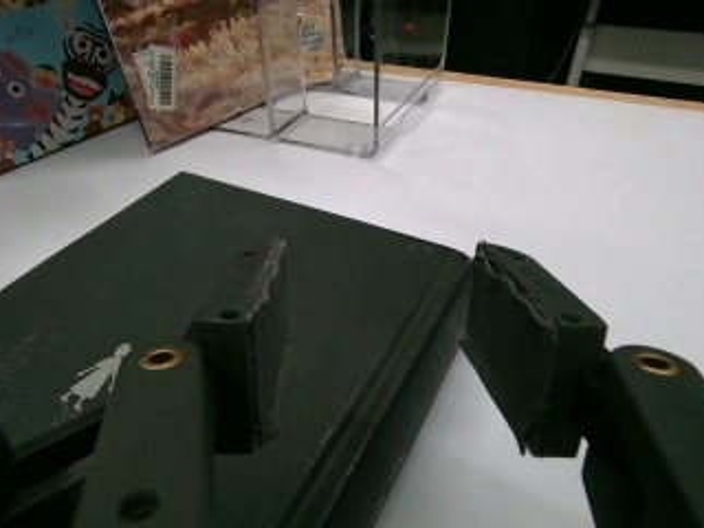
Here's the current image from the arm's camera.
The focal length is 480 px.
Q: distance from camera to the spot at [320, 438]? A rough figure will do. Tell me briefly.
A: Around 5 inches.
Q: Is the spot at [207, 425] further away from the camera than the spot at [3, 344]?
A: No.
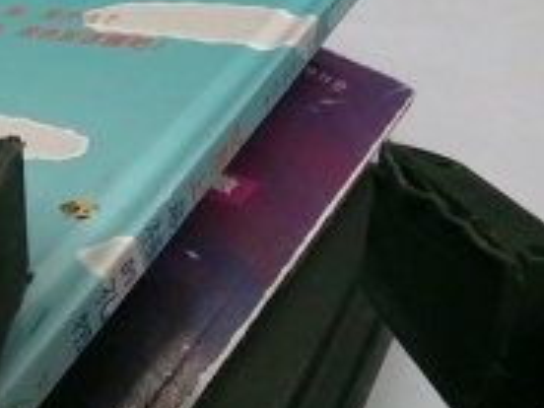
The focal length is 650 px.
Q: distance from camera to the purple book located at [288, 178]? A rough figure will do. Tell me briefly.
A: Around 7 inches.
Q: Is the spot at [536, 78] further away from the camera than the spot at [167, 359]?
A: Yes.
